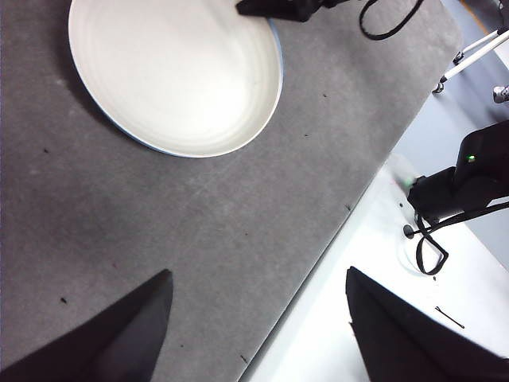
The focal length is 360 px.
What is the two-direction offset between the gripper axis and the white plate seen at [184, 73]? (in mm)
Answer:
Shift 82 mm to the left and 53 mm up.
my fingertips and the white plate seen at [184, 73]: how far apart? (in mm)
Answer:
319 mm in a straight line.
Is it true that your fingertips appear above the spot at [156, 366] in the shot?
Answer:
Yes.
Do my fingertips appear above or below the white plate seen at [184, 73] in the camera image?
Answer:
In the camera image, the fingertips are below the white plate seen at [184, 73].
